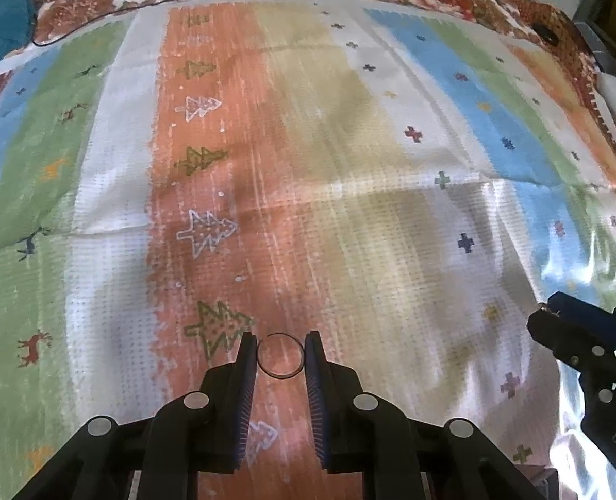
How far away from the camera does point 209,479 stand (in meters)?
0.14

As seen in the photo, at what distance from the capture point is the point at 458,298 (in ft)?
0.69

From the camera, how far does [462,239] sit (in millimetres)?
232

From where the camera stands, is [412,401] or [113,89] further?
[113,89]

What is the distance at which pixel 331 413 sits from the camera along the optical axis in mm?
71

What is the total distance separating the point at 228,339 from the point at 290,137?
0.555 ft

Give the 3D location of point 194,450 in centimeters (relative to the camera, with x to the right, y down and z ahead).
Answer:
(-2.4, 4.5, 5.7)

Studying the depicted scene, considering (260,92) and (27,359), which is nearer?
(27,359)

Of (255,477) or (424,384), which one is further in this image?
(424,384)

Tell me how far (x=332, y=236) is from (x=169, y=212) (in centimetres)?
11.7

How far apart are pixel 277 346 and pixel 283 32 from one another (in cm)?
37.4

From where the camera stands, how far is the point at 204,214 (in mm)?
214

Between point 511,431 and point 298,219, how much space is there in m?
0.23

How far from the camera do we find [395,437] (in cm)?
6.0

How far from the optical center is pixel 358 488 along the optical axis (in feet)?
0.49

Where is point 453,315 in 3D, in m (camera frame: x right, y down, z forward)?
(0.104, 0.045, 0.204)

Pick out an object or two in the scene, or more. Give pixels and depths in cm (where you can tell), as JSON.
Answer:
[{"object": "thin plain ring", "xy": [281, 357]}, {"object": "striped cloth", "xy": [378, 142], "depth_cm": 26.1}]

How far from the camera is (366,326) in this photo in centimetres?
19.6
